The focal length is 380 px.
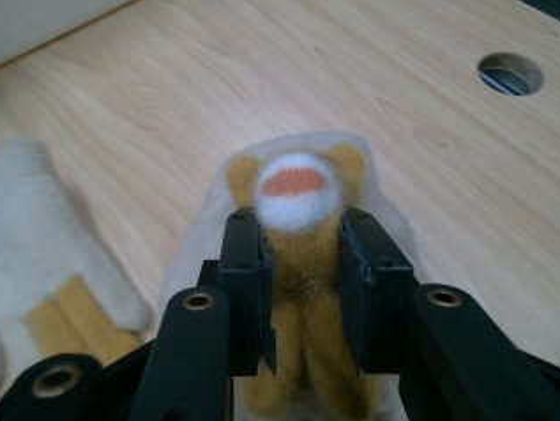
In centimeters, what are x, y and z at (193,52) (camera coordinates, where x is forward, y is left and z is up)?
(33.1, 7.6, 13.8)

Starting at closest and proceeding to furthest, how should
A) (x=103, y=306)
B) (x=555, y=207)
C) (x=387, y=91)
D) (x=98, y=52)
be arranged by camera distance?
(x=103, y=306), (x=555, y=207), (x=387, y=91), (x=98, y=52)

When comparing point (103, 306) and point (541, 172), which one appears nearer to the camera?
point (103, 306)

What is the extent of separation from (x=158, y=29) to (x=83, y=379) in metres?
0.358

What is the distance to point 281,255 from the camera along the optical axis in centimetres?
9.6

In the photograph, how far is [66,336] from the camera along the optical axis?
0.664 ft

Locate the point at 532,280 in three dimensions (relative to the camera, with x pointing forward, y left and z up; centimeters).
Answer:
(23.6, -15.2, -4.2)

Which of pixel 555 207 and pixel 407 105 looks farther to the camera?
pixel 407 105

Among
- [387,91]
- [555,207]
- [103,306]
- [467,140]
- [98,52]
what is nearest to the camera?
[103,306]

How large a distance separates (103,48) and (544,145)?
0.365 metres

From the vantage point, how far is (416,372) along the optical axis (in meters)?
0.070

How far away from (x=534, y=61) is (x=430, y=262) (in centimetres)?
21.1

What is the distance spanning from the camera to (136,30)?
0.345m

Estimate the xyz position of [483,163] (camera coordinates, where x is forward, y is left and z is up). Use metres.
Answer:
(0.275, -0.143, 0.033)

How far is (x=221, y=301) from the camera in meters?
0.069

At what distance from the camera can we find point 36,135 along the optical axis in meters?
0.286

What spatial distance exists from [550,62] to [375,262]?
1.132ft

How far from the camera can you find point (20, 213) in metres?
0.221

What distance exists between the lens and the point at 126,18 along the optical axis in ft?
1.163

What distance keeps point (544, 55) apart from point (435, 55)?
89mm

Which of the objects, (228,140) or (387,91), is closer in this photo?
(228,140)

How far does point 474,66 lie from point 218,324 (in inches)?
13.27

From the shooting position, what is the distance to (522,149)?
0.281 m
